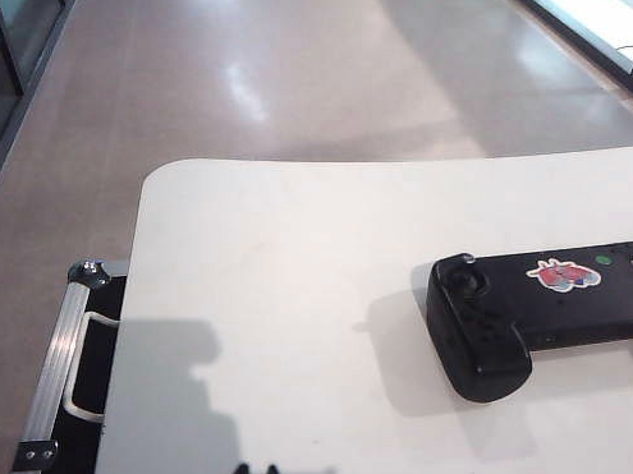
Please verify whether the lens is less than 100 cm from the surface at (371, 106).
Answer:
no
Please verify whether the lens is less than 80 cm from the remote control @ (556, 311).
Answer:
yes
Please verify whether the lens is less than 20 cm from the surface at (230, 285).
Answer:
no
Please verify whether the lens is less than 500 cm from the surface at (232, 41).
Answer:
yes
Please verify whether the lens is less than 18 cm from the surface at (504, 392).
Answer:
no
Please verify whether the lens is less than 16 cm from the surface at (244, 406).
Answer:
no
